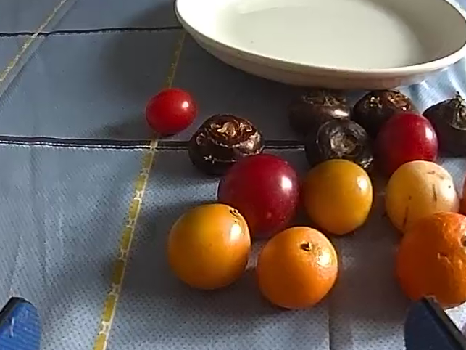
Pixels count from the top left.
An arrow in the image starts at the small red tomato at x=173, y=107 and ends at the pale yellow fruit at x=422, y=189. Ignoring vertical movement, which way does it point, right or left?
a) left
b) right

b)

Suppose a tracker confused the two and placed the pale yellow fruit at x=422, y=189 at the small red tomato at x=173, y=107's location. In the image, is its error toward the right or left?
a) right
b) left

b)

